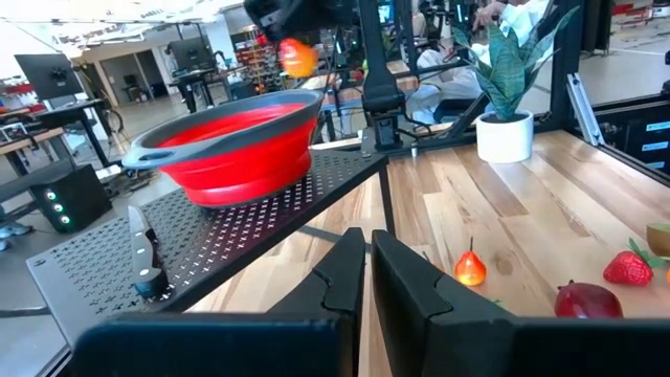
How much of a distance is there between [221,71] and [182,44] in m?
0.518

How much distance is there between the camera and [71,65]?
337.3 centimetres

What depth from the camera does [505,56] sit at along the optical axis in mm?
550

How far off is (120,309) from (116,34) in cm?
476.2

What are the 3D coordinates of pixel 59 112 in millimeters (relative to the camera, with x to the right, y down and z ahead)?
(-2677, -757, 3229)

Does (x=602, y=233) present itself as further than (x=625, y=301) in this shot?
Yes

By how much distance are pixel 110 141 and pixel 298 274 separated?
4.253 metres

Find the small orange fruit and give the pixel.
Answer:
(298, 58)

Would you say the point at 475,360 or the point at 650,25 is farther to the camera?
the point at 650,25

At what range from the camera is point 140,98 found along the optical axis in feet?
13.789

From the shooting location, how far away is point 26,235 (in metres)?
3.026

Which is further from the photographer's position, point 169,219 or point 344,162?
point 344,162

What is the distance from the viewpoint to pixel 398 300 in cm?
7.5

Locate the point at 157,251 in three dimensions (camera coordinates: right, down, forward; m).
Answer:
(-0.151, 0.051, 0.283)

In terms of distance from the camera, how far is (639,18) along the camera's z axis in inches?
166.45

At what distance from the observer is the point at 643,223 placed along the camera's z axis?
40.0 centimetres

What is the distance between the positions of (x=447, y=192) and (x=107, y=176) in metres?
3.872

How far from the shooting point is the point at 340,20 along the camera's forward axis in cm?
34.4
